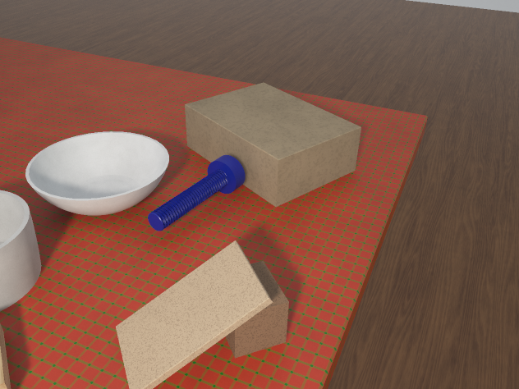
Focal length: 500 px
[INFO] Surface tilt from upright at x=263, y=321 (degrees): 0
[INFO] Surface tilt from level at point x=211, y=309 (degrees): 30
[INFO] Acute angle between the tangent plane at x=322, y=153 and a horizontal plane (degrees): 90
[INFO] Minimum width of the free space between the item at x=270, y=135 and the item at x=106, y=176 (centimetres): 6.0
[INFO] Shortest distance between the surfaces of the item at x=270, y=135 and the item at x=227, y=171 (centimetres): 0.5
